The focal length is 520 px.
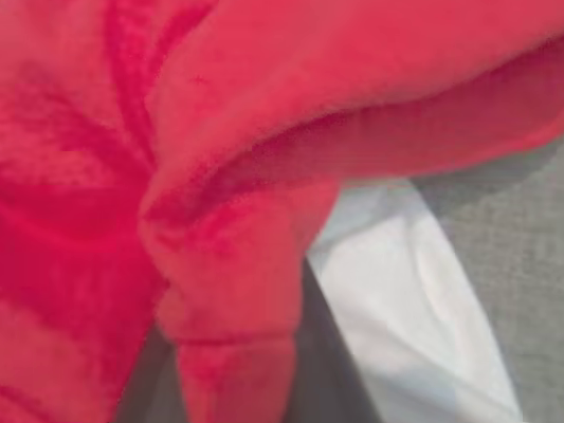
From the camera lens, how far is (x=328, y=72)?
0.075m

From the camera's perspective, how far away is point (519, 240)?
11.2 centimetres

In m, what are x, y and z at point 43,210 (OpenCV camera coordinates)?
(-0.049, 0.000, 0.103)

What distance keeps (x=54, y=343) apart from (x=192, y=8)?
69 mm

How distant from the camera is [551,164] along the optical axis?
0.383ft

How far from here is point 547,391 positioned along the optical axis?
0.101 m

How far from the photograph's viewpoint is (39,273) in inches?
4.06

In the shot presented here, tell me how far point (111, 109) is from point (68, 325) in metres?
0.042

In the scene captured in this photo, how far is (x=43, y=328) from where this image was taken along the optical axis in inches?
3.90

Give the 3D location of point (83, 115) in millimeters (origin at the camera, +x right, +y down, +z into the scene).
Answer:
(-38, -18, 96)

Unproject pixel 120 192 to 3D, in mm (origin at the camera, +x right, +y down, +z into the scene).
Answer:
(-31, -3, 99)

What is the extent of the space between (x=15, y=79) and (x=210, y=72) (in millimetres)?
42

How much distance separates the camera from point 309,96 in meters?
0.074

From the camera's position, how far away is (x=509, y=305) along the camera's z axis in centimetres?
10.8

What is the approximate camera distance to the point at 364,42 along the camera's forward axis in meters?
0.077

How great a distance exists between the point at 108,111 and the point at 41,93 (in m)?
0.015

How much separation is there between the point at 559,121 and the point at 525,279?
3.5 centimetres
